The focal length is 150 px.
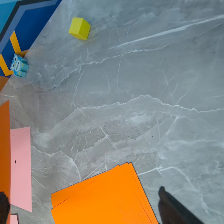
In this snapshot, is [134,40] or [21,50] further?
[21,50]

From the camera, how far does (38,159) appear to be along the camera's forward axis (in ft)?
1.220

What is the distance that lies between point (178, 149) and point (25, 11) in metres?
0.441

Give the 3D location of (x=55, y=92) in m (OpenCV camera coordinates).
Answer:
(-0.140, -0.045, 0.359)

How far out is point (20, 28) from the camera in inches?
14.97

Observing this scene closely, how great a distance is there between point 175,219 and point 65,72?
32.7 cm

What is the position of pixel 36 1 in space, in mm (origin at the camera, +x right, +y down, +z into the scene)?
(-190, -259, 357)

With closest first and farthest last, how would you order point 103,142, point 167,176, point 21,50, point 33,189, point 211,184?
point 211,184, point 167,176, point 103,142, point 33,189, point 21,50

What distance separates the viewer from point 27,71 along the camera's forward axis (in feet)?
1.373

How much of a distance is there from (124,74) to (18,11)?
315mm

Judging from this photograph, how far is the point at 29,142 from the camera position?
1.292 feet

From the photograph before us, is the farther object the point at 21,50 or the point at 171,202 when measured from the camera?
the point at 21,50

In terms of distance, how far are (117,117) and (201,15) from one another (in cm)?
17.9

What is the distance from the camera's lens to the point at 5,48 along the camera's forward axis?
15.72 inches

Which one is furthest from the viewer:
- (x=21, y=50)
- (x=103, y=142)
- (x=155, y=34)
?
(x=21, y=50)

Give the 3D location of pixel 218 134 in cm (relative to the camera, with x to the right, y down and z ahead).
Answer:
(12.9, 2.6, 22.2)

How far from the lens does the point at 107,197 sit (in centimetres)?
28.0

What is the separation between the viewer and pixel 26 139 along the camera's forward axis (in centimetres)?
40.0

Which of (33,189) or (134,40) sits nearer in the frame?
(134,40)

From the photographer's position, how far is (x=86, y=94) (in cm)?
31.6

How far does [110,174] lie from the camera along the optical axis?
280 mm

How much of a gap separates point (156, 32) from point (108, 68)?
0.307 feet

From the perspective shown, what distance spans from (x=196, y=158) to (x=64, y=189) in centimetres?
25.5
